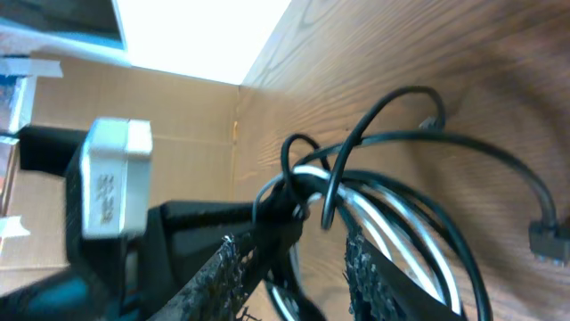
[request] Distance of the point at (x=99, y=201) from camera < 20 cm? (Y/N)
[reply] Y
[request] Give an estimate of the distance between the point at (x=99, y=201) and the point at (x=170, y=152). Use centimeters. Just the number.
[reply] 84.6
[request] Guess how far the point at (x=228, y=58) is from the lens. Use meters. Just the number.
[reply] 0.862
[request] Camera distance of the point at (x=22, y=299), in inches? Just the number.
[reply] 5.4
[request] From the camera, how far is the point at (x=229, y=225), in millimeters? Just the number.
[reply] 179
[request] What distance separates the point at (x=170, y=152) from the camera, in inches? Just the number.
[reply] 35.6
